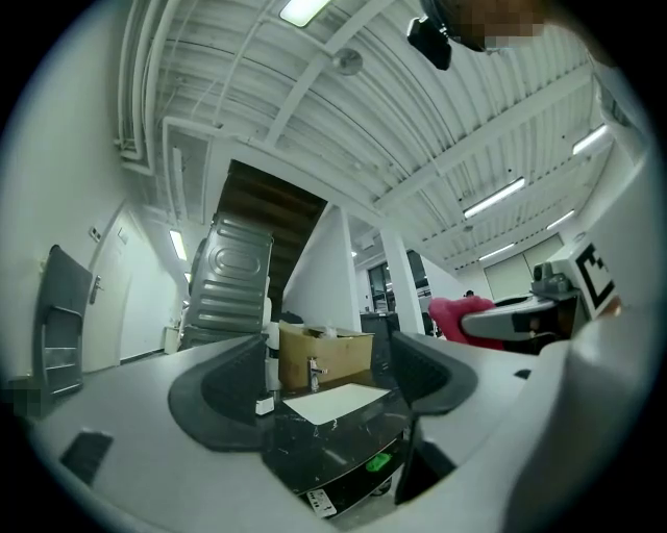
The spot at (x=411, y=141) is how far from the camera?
1.41m

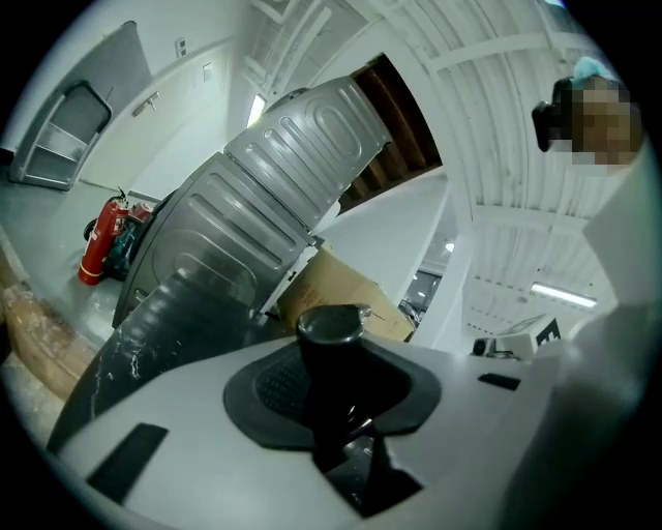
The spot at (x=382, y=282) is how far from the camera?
1.24m

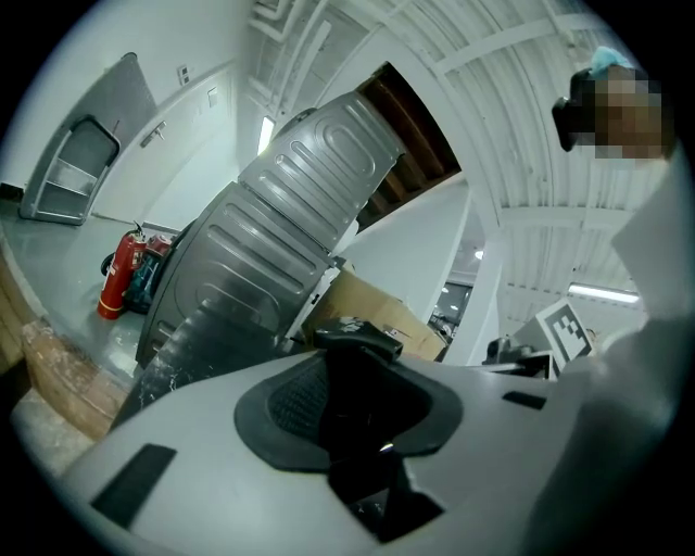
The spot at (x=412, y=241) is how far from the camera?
1.55m

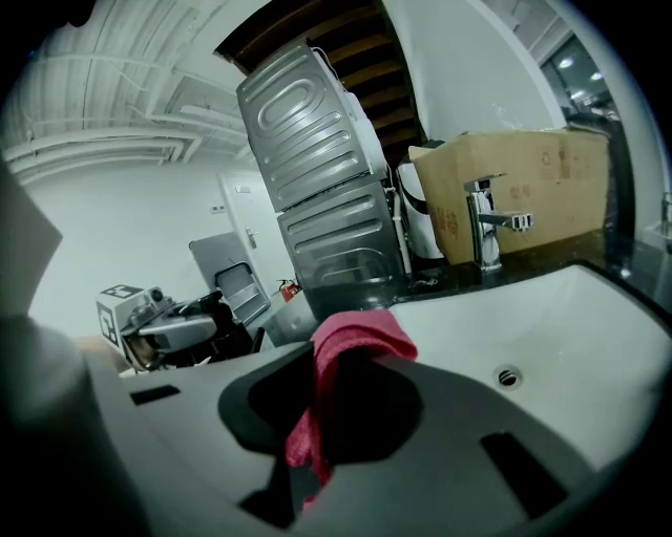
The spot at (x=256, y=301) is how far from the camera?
1.87m

